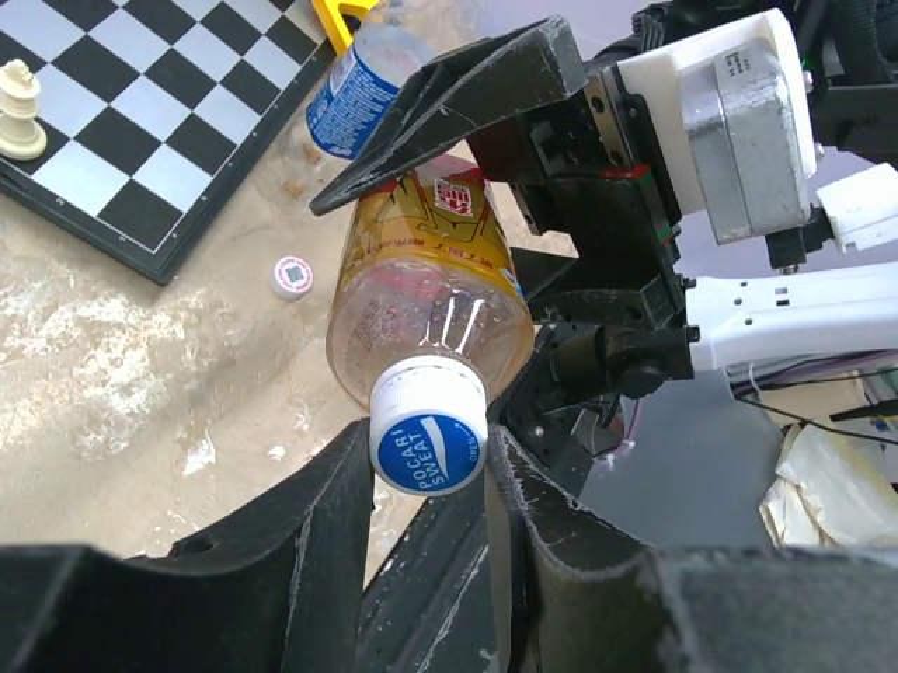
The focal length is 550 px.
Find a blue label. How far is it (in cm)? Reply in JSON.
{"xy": [428, 454], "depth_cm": 13.3}
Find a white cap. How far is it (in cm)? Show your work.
Pixel: (428, 400)
Endpoints: (428, 356), (428, 495)
Apparent span = 495 - 356 = 139 px
Real span ~ 3.5 cm
Distance = focal length * real span / apparent span = 550 * 3.5 / 139 = 13.8 cm
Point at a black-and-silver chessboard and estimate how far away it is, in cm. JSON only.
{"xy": [166, 97], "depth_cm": 36.1}
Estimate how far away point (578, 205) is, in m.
0.21
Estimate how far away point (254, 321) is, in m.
0.38
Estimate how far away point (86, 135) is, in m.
0.32
